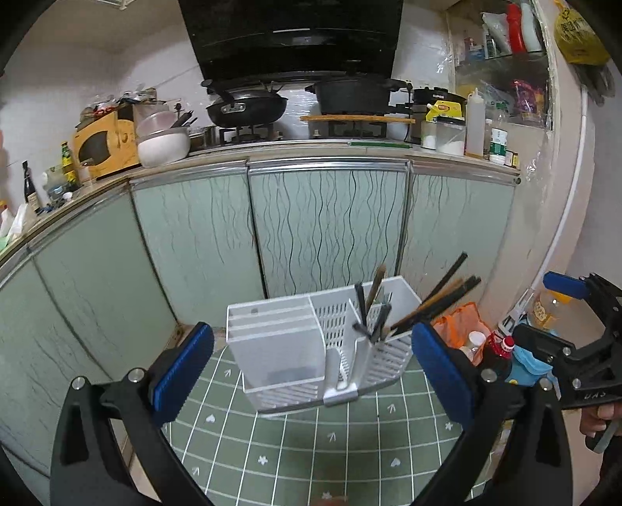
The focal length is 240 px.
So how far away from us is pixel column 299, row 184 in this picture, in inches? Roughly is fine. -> 25 inches or so.
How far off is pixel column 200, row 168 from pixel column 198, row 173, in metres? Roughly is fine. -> About 0.02 metres apart.
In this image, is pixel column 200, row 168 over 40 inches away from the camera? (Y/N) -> N
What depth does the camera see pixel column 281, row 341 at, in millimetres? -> 253 millimetres.
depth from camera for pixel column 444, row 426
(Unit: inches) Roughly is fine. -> 11 inches, roughly.
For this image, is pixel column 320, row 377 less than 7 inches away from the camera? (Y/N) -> N
